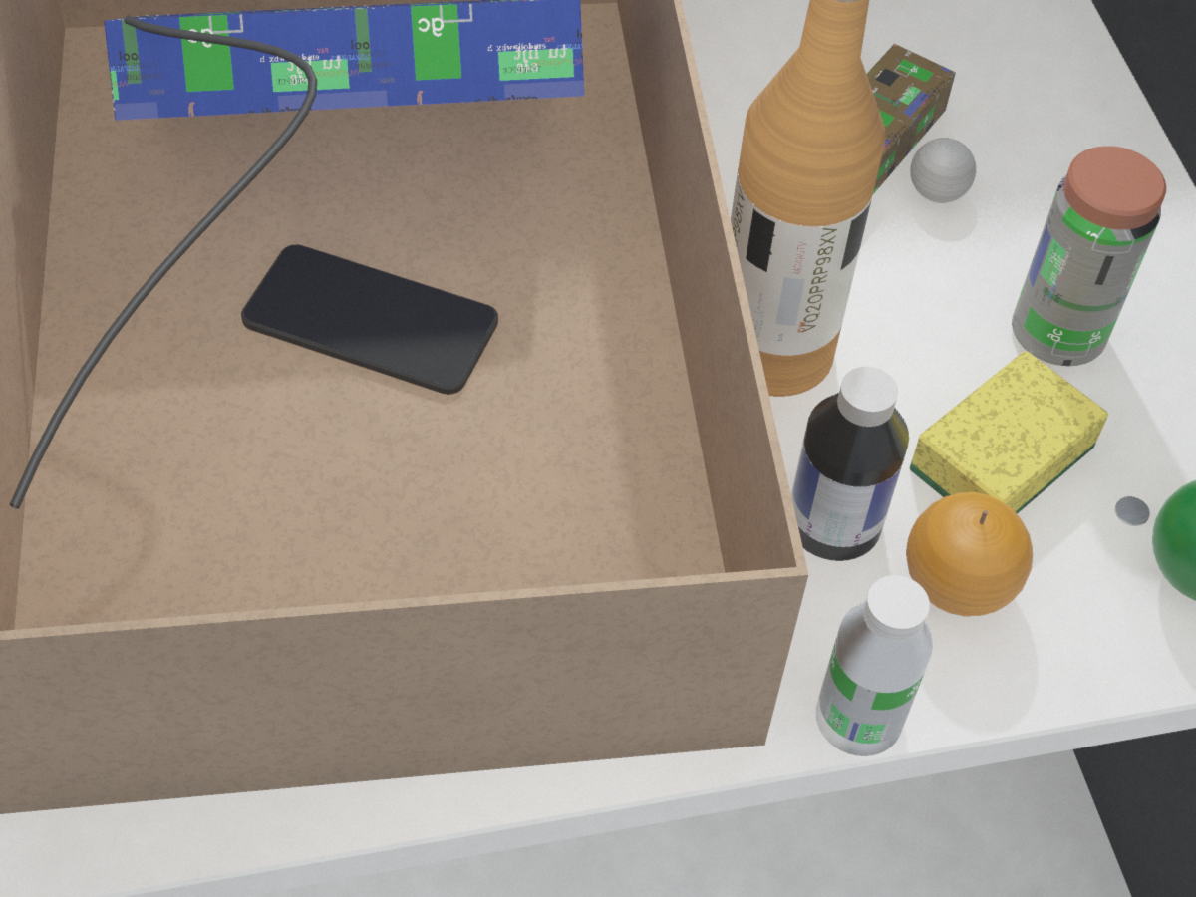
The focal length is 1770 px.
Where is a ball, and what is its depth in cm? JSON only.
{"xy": [943, 169], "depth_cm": 115.1}
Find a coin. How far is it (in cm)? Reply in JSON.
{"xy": [1132, 511], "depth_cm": 103.9}
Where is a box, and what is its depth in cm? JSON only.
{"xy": [349, 58], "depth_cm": 103.7}
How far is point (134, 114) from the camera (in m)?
1.030
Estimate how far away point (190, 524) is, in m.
1.006
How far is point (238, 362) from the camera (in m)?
1.076
